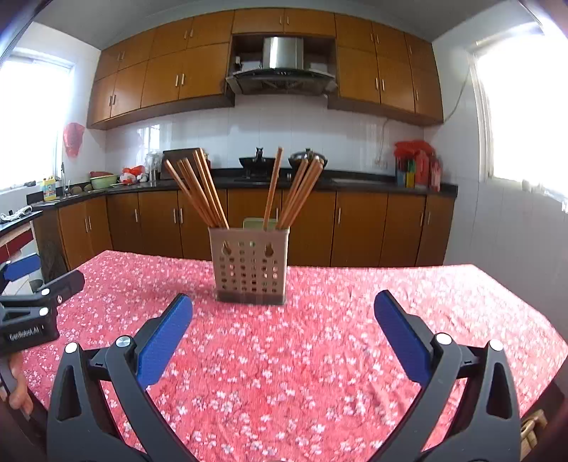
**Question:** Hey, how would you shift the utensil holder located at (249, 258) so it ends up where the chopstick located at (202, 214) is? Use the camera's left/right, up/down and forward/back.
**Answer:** left: 3 inches, up: 3 inches and back: 1 inch

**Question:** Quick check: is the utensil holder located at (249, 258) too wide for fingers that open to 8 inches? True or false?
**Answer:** false

